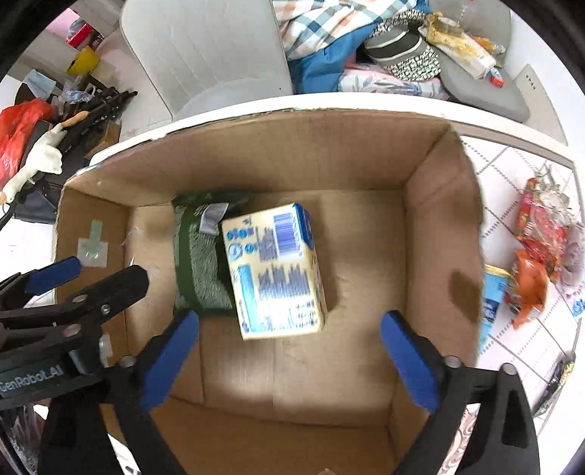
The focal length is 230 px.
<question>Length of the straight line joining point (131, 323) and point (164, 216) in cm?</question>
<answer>14.2 cm</answer>
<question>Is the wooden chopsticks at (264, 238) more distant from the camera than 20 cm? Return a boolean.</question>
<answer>I can't find the wooden chopsticks in this picture.</answer>
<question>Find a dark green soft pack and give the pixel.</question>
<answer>(198, 262)</answer>
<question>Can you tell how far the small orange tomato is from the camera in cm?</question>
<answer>This image doesn't seem to have a small orange tomato in it.</answer>
